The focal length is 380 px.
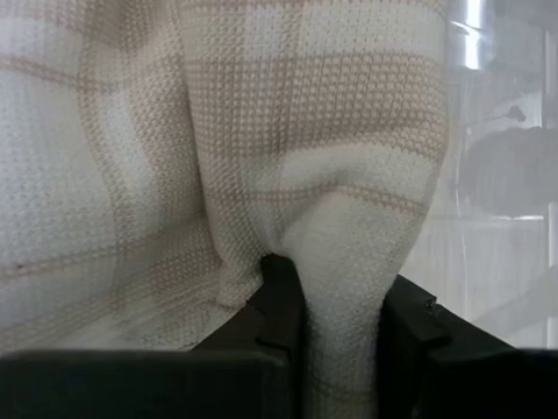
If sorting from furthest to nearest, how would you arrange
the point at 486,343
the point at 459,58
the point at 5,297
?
the point at 459,58 > the point at 5,297 > the point at 486,343

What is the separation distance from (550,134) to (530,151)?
19 millimetres

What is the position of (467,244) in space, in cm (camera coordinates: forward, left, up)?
(16.4, -8.4, -1.6)

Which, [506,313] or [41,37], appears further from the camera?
[506,313]

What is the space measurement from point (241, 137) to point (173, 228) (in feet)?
0.118

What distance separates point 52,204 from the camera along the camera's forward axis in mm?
94

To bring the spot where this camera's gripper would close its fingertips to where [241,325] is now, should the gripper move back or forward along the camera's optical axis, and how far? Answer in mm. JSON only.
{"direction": "back", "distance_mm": 42}

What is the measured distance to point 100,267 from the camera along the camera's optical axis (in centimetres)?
10.2

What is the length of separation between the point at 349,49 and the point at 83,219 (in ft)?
0.257

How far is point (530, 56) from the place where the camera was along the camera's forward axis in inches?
7.05

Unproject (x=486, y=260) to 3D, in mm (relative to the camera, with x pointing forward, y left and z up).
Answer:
(169, -96, -23)

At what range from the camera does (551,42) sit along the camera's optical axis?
0.609 ft

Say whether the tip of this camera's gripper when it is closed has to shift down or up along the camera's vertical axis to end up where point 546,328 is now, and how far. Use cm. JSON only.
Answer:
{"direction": "down", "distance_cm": 4.2}

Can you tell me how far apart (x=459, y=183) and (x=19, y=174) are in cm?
15.7

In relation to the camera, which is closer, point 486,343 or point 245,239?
point 486,343

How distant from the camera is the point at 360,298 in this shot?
7.9 cm

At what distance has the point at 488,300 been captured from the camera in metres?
0.171

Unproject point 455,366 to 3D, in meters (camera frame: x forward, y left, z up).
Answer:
(0.048, -0.023, -0.021)

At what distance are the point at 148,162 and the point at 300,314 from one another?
63 millimetres

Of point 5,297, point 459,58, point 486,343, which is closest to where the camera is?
point 486,343

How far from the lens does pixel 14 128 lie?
0.093 m

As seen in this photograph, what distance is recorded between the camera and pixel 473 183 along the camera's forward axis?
0.164 metres

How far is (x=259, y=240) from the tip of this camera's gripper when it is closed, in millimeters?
23

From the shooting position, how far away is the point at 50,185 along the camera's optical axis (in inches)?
3.73

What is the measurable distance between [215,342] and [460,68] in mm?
156

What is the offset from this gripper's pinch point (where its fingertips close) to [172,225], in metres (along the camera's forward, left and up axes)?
(0.006, 0.047, 0.016)

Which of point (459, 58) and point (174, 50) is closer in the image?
point (174, 50)
